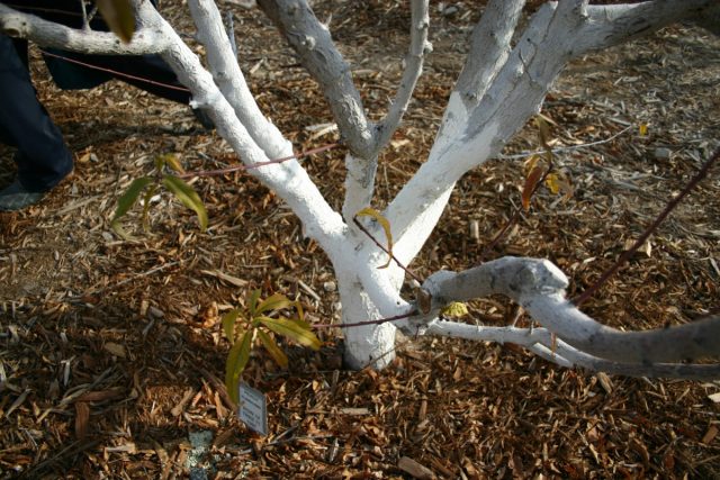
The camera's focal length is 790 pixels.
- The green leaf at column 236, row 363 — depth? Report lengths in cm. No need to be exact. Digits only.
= 134
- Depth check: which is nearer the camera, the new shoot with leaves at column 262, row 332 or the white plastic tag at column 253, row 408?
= new shoot with leaves
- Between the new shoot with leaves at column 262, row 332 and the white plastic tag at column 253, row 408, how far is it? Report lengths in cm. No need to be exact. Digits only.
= 47
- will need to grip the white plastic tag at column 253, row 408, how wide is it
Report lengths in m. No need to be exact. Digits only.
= 0.07
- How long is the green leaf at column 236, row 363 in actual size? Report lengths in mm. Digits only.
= 113
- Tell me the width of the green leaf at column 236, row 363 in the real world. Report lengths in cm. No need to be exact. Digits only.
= 3
